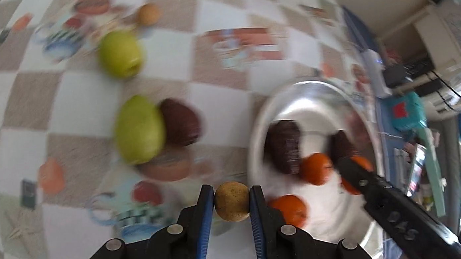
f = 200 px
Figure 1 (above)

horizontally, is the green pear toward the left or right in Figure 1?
left
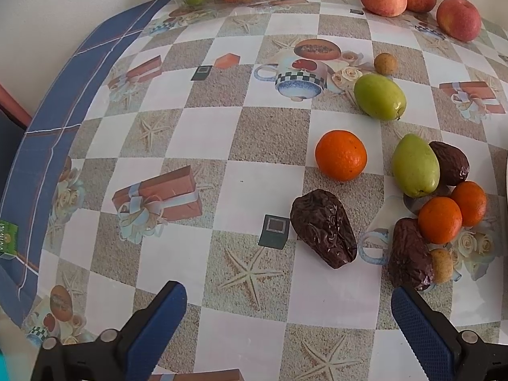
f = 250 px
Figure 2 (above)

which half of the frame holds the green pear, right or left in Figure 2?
right
